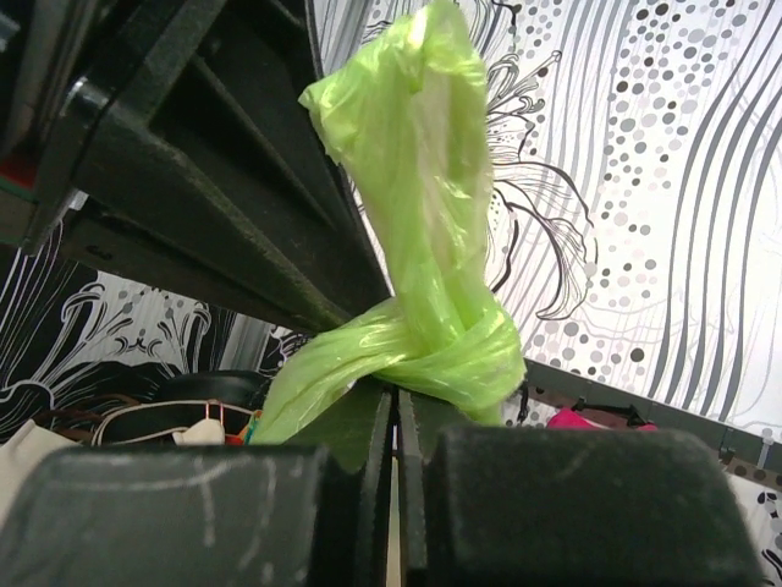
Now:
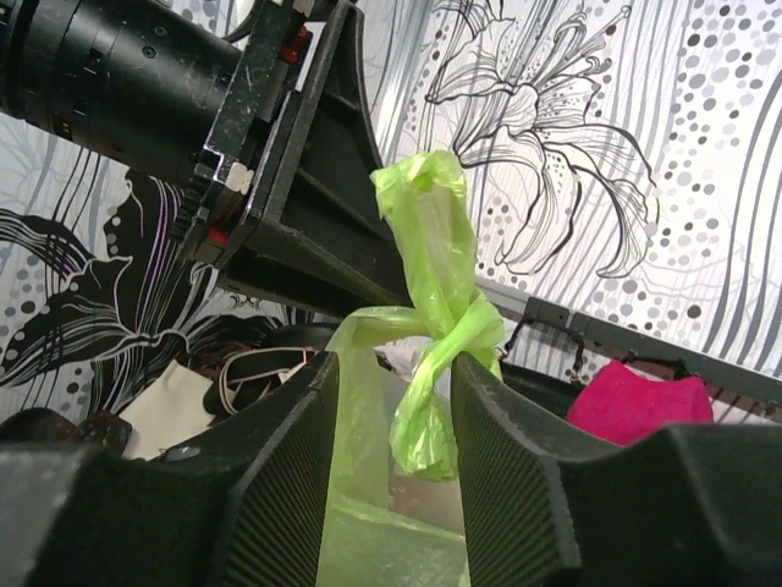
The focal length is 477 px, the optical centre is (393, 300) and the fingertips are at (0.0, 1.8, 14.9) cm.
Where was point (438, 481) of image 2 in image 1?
out of view
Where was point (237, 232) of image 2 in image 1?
[57, 146]
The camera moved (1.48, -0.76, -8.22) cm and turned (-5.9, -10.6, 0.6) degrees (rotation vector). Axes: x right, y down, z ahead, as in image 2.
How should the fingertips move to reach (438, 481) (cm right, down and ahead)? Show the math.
Match in image 1: out of view, so can't triangulate
Depth by eye: about 15.4 cm
Right of the camera = (x - centre x) * depth / focal length = (438 - 393) * 15.4 / 477 = 1.5 cm
Down from the camera = (y - centre y) * depth / focal length = (481 - 300) * 15.4 / 477 = 5.8 cm
Offset = (right, down, depth) - fingertips = (1.5, 5.8, 15.4) - (0.0, 1.8, 14.9) = (1.5, 4.0, 0.5) cm
Between the fingers? no
